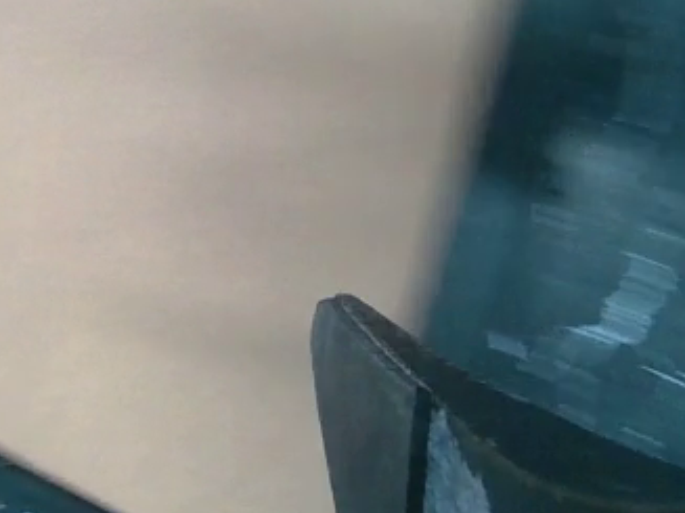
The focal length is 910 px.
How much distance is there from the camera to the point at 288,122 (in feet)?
0.714

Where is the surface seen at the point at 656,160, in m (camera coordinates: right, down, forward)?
(0.063, -0.020, 0.204)

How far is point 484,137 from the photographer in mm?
205

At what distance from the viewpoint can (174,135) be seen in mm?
229

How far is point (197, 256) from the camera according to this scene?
244 millimetres

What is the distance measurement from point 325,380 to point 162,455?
0.158m

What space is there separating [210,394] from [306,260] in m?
0.057

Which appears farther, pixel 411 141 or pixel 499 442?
pixel 411 141

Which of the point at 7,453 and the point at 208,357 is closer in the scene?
the point at 208,357

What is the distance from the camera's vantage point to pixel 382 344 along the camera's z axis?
0.119 m

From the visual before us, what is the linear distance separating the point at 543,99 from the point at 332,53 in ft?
0.150

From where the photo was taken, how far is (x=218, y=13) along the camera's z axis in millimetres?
209

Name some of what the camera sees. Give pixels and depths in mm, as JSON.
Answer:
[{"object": "board", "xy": [38, 5], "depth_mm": 225}]

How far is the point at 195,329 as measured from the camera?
0.256 meters

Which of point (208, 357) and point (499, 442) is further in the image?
point (208, 357)

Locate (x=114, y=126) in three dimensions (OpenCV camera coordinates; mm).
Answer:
(-61, -34, 234)

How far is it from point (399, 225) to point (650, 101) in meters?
0.059

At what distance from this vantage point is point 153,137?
0.760 feet
